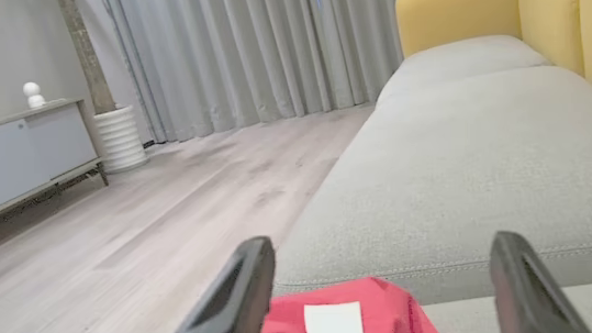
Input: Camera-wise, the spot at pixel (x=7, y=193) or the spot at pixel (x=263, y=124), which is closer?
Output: The spot at pixel (x=7, y=193)
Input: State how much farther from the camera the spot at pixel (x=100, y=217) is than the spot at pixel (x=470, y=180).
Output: 6.0 feet
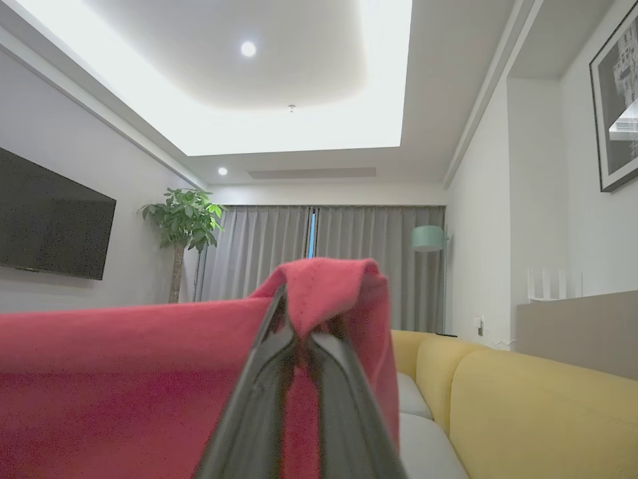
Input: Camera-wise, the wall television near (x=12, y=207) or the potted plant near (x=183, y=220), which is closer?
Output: The wall television
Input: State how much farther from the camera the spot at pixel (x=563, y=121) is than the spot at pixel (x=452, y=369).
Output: 1.1 feet
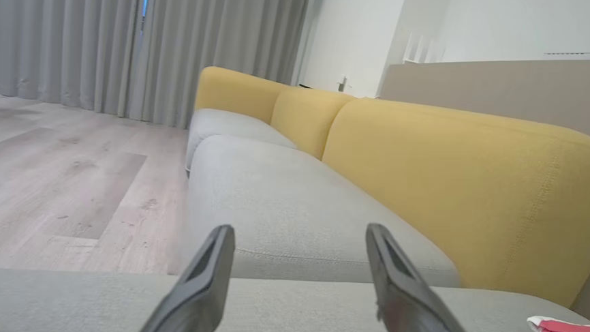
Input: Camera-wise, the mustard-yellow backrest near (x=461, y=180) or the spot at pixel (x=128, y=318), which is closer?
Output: The spot at pixel (x=128, y=318)
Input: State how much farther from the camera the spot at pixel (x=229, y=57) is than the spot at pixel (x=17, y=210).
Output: 7.7 feet
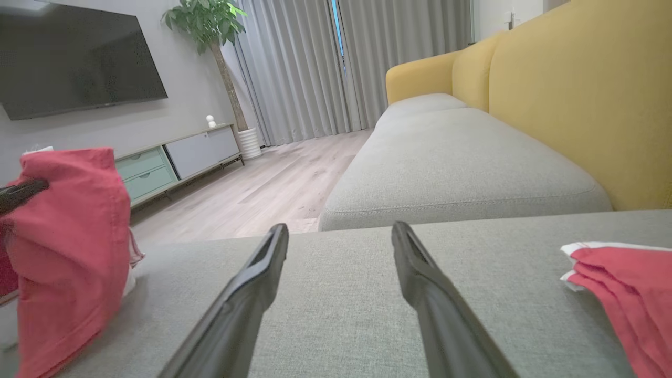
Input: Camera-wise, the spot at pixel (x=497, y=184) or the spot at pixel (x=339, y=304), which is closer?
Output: The spot at pixel (x=339, y=304)
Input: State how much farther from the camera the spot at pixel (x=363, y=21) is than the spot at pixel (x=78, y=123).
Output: 3.9 feet
